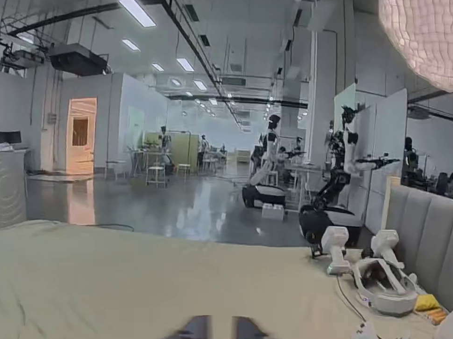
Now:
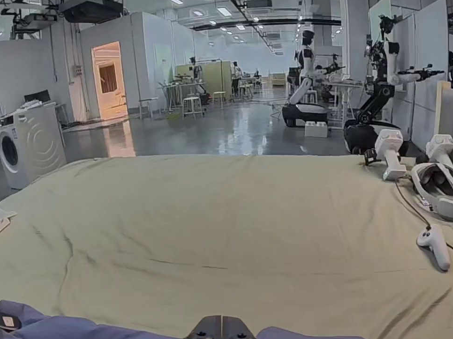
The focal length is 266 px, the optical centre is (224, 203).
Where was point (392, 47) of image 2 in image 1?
[351, 137]
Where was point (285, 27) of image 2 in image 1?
[255, 106]
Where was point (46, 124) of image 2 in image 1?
[13, 170]
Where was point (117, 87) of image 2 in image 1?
[87, 142]
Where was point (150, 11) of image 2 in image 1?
[131, 74]
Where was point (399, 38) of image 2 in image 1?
[359, 126]
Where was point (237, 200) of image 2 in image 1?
[184, 289]
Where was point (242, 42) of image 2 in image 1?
[213, 116]
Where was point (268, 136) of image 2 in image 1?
[227, 214]
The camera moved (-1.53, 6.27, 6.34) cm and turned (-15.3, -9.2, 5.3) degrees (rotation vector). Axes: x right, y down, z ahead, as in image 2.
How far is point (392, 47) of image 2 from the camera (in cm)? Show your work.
In image 1: (351, 137)
Lens distortion: too large to triangulate
Depth by eye ≈ 190.0 cm
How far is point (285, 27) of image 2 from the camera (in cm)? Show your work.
In image 1: (255, 106)
Lens distortion: too large to triangulate
Depth by eye ≈ 609.1 cm
